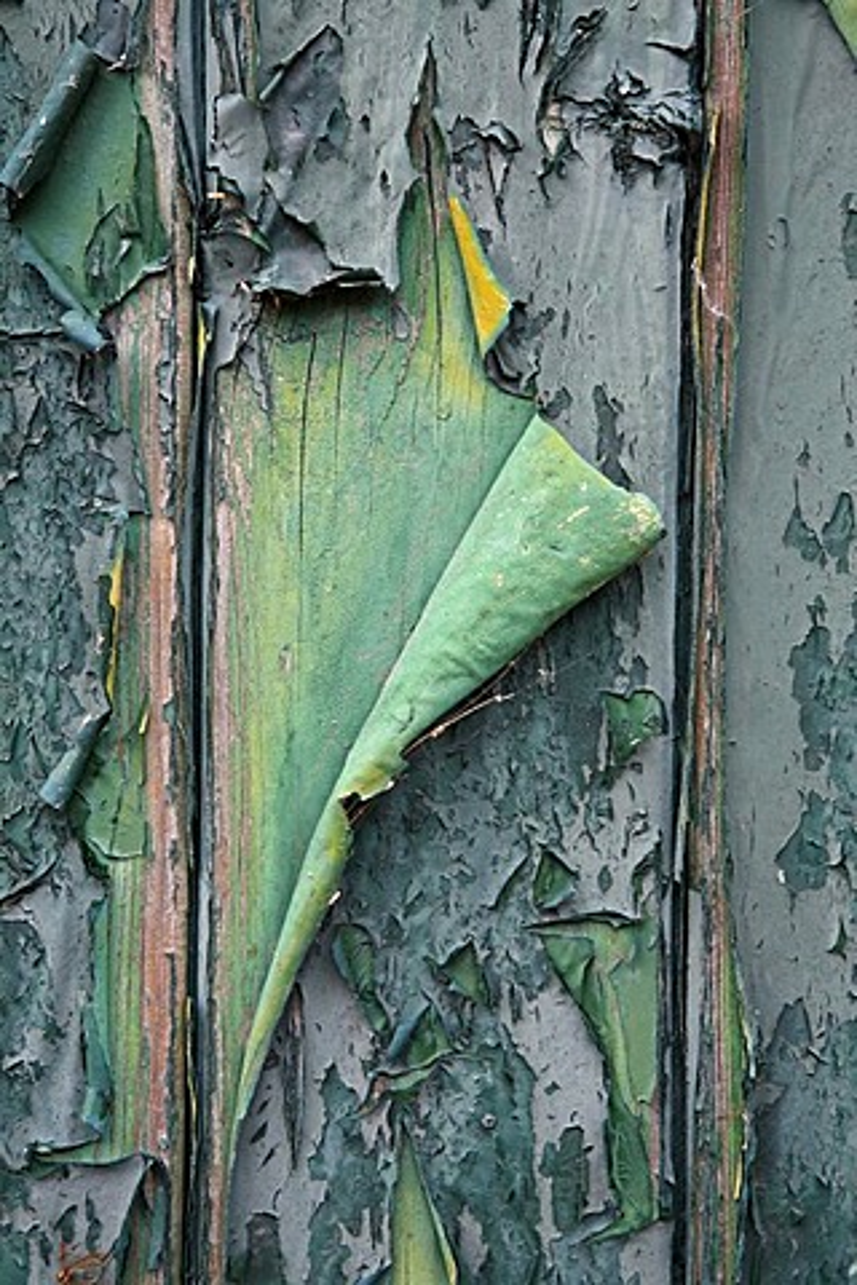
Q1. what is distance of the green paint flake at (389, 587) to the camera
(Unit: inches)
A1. The distance from the camera to the green paint flake at (389, 587) is 17.5 in.

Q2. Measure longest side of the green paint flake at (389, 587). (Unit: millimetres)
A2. Physically, the green paint flake at (389, 587) is about 180 mm in length.

